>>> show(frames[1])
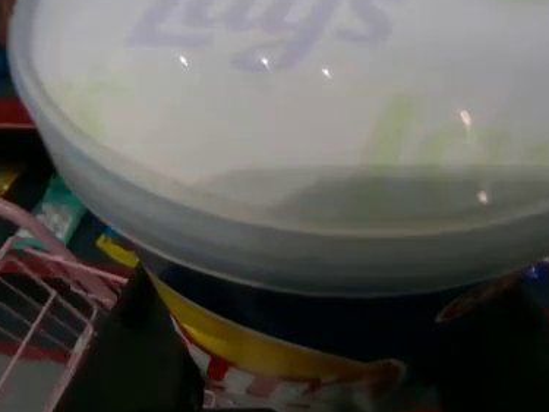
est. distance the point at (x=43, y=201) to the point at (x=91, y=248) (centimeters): 17.0
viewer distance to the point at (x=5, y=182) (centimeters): 111.8
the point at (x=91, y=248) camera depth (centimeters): 97.2
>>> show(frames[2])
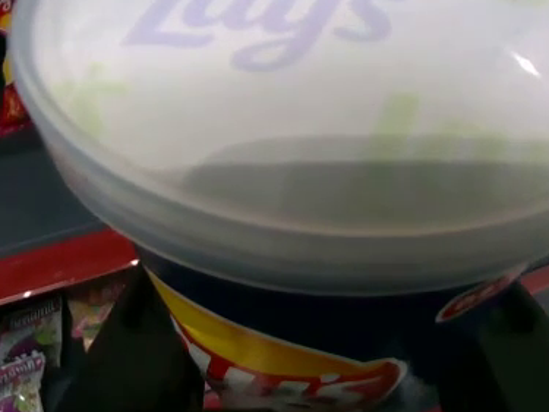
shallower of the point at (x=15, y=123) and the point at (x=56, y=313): point at (x=15, y=123)
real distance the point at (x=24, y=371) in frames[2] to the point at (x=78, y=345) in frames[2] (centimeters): 8.4
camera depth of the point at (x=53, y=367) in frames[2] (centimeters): 75.4
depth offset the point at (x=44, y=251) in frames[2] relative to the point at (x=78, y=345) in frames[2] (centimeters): -37.6
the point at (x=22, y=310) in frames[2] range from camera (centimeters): 83.0
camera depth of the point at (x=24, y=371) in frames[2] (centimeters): 72.8
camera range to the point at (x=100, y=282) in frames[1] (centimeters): 68.0
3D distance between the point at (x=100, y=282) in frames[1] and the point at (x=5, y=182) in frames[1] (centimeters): 60.7
